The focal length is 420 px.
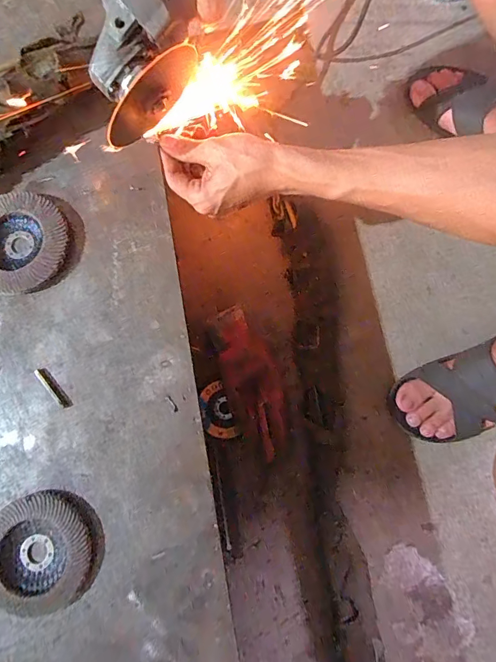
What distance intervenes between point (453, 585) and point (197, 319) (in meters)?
0.442

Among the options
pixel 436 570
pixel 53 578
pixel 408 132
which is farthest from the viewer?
pixel 408 132

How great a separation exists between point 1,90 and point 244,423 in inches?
16.74

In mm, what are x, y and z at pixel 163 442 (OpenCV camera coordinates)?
(-73, 95, 369)

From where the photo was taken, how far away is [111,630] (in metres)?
0.352

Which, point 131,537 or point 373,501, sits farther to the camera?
point 373,501

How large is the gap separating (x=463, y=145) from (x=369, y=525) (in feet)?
1.422

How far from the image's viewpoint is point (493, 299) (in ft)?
1.787

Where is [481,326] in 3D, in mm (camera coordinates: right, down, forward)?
(303, -7, 539)

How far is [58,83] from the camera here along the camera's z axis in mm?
367

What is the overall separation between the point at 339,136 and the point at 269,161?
0.293 m

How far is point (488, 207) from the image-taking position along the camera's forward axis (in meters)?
0.302

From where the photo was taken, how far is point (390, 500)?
20.70 inches

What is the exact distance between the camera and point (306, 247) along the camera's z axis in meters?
0.534

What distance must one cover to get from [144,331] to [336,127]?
42.6cm

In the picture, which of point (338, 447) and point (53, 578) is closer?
point (53, 578)

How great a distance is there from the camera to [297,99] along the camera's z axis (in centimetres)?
60.6

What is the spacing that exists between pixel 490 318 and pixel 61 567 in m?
0.546

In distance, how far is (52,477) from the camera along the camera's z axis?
371 mm

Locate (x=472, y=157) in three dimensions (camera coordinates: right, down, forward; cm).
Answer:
(16.8, -13.0, 30.3)

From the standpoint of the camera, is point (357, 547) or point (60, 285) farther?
point (357, 547)

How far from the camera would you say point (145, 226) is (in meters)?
0.396

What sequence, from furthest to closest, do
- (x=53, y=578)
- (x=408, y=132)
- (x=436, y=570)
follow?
(x=408, y=132) > (x=436, y=570) > (x=53, y=578)
